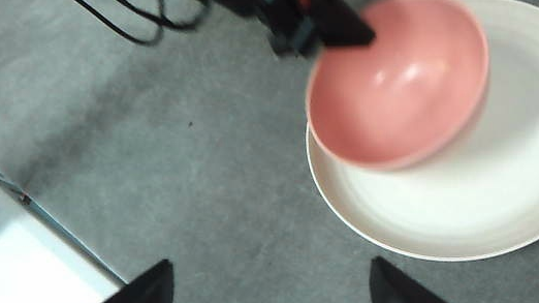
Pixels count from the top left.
Looking at the picture, would you say the bowl at [397, 82] is left or right of the plate at [509, 185]?

Left

Answer down or up: on screen, which way is the plate at [509, 185] from the bowl at [397, 82]?

Down

